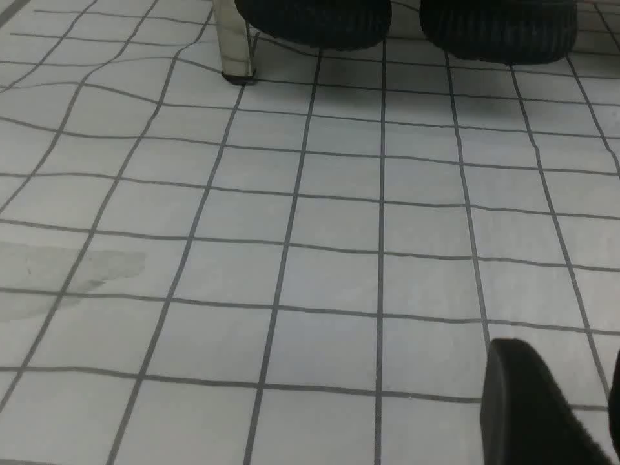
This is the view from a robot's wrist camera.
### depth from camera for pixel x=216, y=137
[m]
Maybe 0.36 m.

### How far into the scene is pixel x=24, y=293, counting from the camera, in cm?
Around 27 cm.

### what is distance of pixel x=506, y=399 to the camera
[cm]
Maybe 9 cm.

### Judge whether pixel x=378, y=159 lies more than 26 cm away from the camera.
yes

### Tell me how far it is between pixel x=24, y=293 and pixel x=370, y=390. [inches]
Approximately 6 in.

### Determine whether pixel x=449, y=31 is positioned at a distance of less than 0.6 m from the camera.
yes

